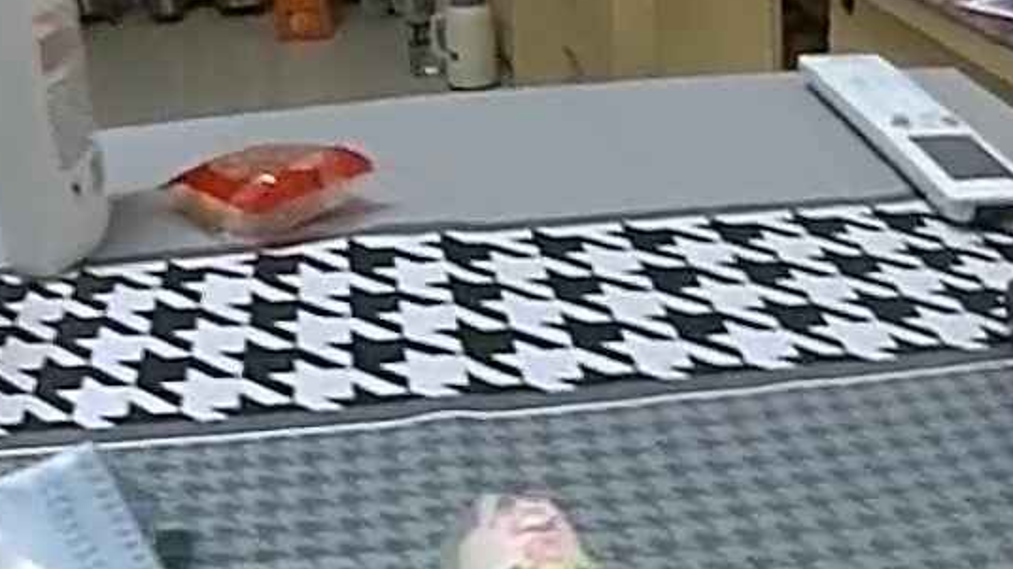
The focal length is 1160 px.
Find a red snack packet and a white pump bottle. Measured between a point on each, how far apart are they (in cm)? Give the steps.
Red snack packet: pixel (273, 186), depth ≈ 45.1 cm
White pump bottle: pixel (16, 53), depth ≈ 40.7 cm
Difference in the image plane ≈ 10.4 cm
Depth difference = 45.1 − 40.7 = 4.4 cm
Total distance = √(difference in the image plane² + depth difference²) = √(10.4² + 4.4²) = 11.3 cm
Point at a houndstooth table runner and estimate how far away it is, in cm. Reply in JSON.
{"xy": [584, 299], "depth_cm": 40.3}
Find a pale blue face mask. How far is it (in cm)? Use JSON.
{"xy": [72, 518], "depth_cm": 21.7}
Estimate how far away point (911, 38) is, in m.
0.823
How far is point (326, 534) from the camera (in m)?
0.303
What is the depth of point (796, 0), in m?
1.051
